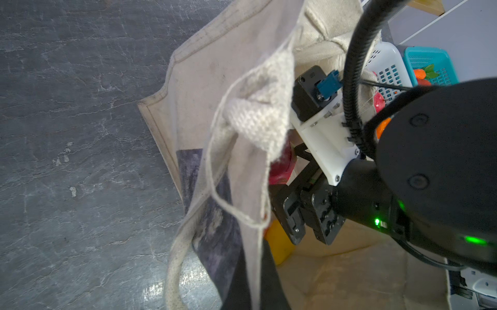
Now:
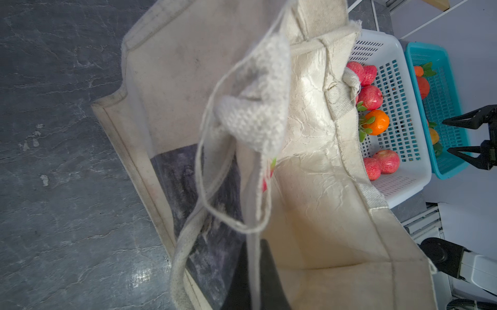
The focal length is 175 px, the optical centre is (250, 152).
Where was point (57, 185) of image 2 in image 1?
[84, 196]
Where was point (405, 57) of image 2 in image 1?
[404, 62]
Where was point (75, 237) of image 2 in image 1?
[99, 243]
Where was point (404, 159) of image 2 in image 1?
hidden
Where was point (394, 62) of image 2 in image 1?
[393, 67]
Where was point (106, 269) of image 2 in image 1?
[125, 273]
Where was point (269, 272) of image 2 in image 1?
on the gripper
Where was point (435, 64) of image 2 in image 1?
[436, 66]
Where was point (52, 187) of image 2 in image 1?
[79, 198]
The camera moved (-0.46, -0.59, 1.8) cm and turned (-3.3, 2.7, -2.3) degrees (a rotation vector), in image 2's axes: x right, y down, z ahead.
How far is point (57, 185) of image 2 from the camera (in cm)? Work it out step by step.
Same point in image 1: (84, 196)
Lens distortion: small
With the camera's turn undone = (84, 196) rotated by (3.3, -2.7, 2.3) degrees = (68, 180)
Shift in x = 68 − 57 = 11 px
Pixels from centre = 68 − 250 = -182 px
Depth = (focal length × move right − pixels from centre × move ahead) ÷ shift = (175 × (-0.46) − (-182) × 1.8) ÷ 11 = (-80.5 − (-327.6)) ÷ 11 = 247.1 ÷ 11 = 22.5 cm
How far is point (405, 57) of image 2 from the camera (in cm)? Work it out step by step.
Same point in image 1: (404, 62)
Lens distortion: small, but non-square pixels can throw off triangulation
Estimated depth ≈ 45.2 cm
